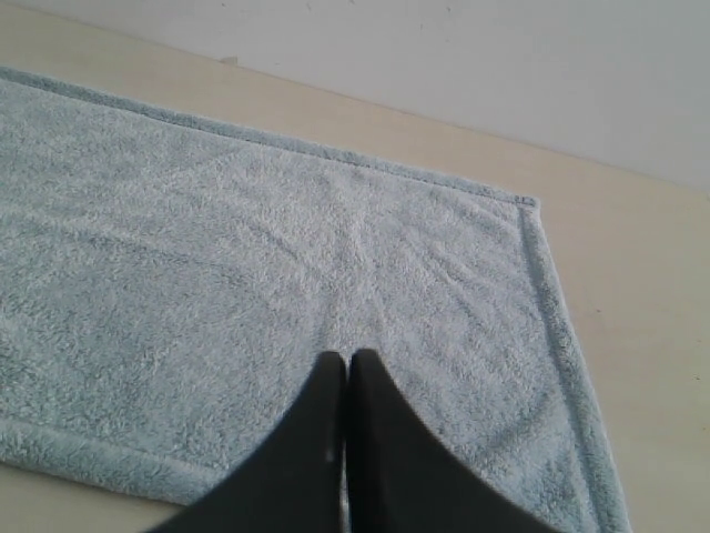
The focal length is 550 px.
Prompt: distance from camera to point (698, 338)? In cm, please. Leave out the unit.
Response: 43.6

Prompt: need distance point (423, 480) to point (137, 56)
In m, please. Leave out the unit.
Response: 0.657

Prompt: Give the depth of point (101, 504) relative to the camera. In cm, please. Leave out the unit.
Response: 24.4

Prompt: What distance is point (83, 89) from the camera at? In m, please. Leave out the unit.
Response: 0.530

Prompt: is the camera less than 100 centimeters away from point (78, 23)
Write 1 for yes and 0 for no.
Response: 1

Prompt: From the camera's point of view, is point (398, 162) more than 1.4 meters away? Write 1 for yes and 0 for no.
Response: 0

